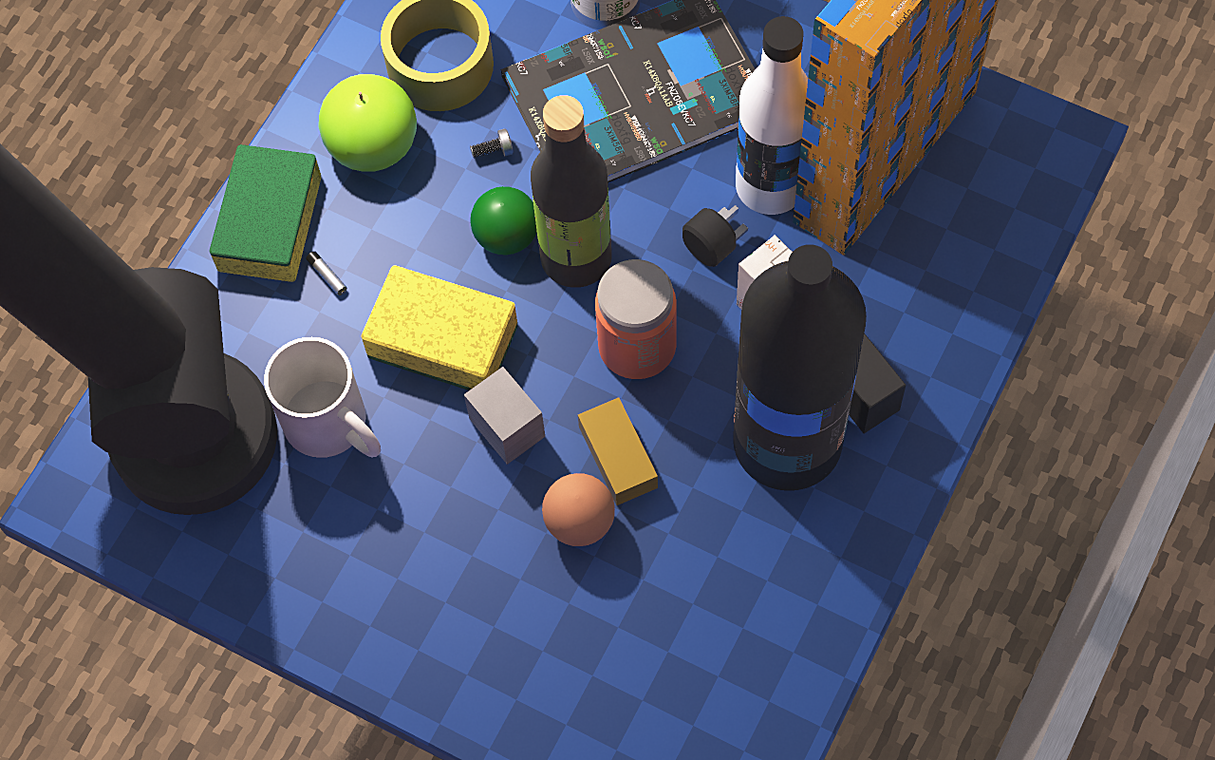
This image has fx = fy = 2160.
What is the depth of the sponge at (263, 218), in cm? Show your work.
Actual size ≈ 11.1 cm
Endpoints: (249, 276), (281, 150)
Apparent size = sqrt((281 - 249)^2 + (276 - 150)^2) = 130 px
Depth = focal length * actual size / apparent size = 2160 * 11.1 / 130 = 184.4 cm
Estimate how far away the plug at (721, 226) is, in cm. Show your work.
Actual size ≈ 5.2 cm
Endpoints: (691, 253), (738, 211)
Apparent size = sqrt((738 - 691)^2 + (253 - 211)^2) = 63 px
Depth = focal length * actual size / apparent size = 2160 * 5.2 / 63 = 178.3 cm
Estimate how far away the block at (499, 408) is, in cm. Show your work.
Actual size ≈ 6.5 cm
Endpoints: (479, 384), (531, 446)
Apparent size = sqrt((531 - 479)^2 + (446 - 384)^2) = 81 px
Depth = focal length * actual size / apparent size = 2160 * 6.5 / 81 = 173.3 cm
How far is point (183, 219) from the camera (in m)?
2.786
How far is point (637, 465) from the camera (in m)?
1.699
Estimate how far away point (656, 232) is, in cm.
181.1
